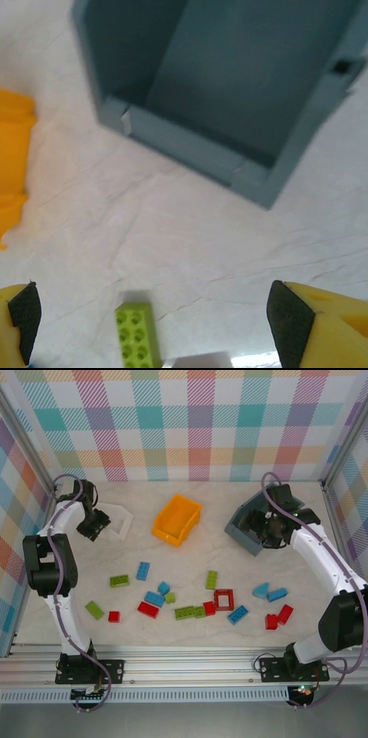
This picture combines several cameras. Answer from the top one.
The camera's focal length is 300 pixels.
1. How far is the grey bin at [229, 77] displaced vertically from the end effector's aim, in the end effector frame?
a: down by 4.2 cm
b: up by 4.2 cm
b
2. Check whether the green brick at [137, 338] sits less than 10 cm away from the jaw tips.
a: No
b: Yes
a
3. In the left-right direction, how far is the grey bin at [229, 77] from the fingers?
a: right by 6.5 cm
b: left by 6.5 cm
a
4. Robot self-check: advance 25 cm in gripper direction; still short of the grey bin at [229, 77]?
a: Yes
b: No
b
